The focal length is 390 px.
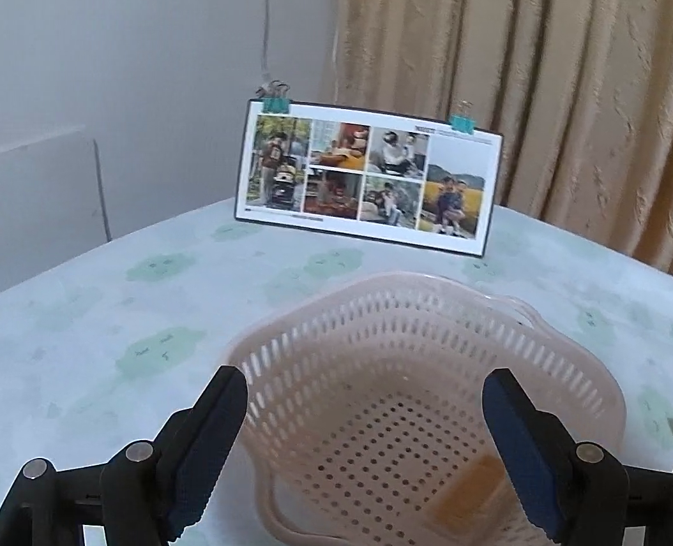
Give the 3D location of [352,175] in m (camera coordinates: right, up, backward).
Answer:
(0.017, 0.107, -0.420)

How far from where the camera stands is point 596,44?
56.9 centimetres

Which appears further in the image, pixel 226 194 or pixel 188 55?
pixel 226 194

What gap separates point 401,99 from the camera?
3.223 feet

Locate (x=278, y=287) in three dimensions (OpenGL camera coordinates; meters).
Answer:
(-0.050, -0.013, -0.336)

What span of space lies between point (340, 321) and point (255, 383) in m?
0.063

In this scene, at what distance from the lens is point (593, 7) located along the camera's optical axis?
54.1 centimetres

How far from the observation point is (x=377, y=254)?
0.407 meters

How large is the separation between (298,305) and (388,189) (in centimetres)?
25.9

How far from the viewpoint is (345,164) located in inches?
16.47

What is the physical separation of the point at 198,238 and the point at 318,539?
359 mm

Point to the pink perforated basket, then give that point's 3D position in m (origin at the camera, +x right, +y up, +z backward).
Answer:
[335, 379], at (-0.001, -0.061, -0.222)

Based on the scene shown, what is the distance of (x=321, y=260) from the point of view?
0.383 metres

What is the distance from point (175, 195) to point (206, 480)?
0.916 metres

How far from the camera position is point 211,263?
14.28 inches

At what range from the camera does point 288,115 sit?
1.357 feet

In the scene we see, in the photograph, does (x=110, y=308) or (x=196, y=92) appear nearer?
(x=110, y=308)

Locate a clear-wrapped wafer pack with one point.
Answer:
(473, 493)

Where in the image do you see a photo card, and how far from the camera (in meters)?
(368, 177), 0.418 meters

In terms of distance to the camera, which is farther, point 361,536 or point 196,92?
point 196,92
